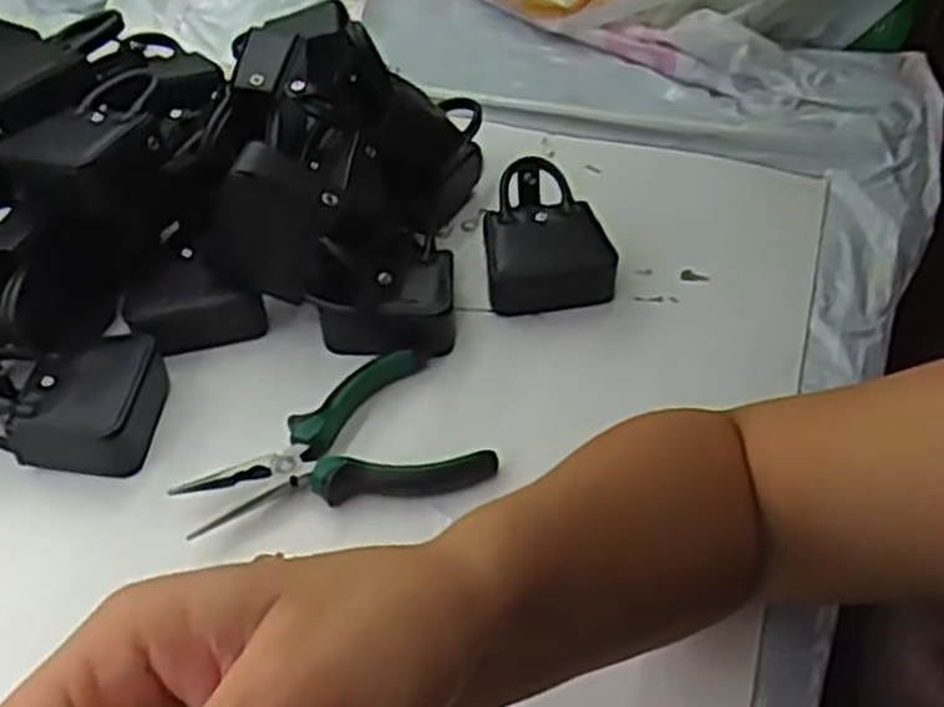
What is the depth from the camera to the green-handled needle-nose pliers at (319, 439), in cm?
49.0
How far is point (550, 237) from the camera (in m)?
0.575
